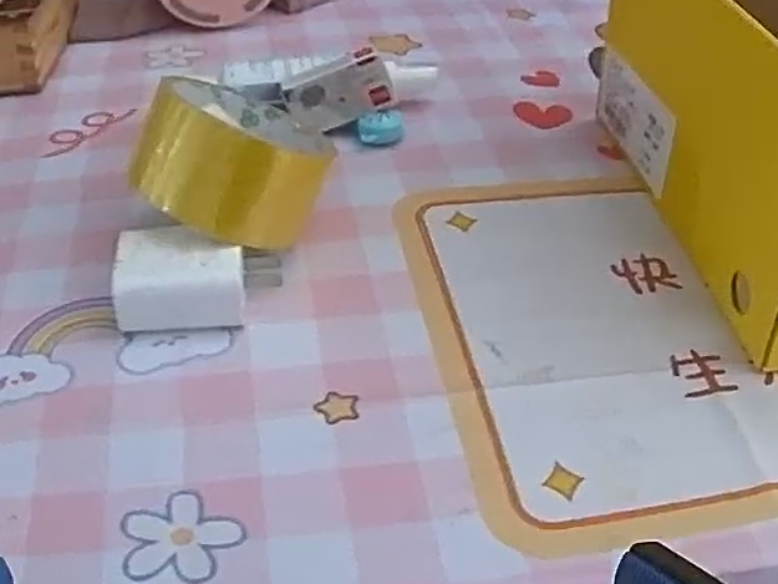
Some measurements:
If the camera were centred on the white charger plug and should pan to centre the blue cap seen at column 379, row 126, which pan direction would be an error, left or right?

left

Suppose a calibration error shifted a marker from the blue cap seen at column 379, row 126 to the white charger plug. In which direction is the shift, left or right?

left

